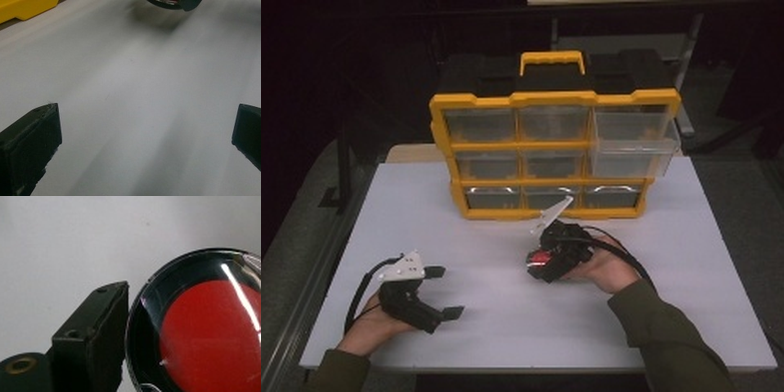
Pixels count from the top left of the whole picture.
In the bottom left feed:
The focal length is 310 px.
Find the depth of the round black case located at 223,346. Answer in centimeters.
7.7 centimeters.
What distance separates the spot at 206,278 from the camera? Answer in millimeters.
83 millimeters.
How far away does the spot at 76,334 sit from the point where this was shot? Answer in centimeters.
7.2 centimeters.
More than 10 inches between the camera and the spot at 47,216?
No.
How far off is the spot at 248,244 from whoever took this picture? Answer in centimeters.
14.9 centimeters.
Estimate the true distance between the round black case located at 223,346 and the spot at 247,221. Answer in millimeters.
99 millimeters.
